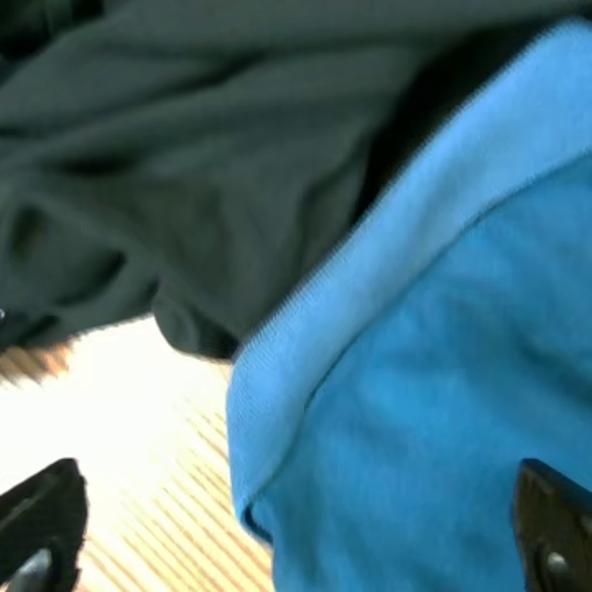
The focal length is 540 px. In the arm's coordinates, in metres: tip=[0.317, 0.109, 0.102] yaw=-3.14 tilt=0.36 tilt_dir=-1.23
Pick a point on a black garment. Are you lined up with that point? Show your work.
Black garment: at (107, 178)
Spot straight below the gripper: (332, 367)
Gap right in the image ≈ -0.065 m
Gap up in the image ≈ 0.061 m
Image right, in the arm's axes = (cos(yaw), sin(yaw)) = (cos(-3.14), sin(-3.14)) = (-1.000, -0.002)
Image up, in the arm's axes = (-sin(yaw), cos(yaw)) = (0.002, -1.000)
Move = gap right × image right + gap up × image up = -0.065 × (-1.000, -0.002) + 0.061 × (0.002, -1.000) = (0.065, -0.061) m
New position = tip + move = (0.317, 0.109) + (0.065, -0.061) = (0.382, 0.048) m
Distance to move = √(0.065² + (-0.061)²) = 0.089 m
Lined up (within 0.02 m)? 0.089 ≥ 0.02, so no
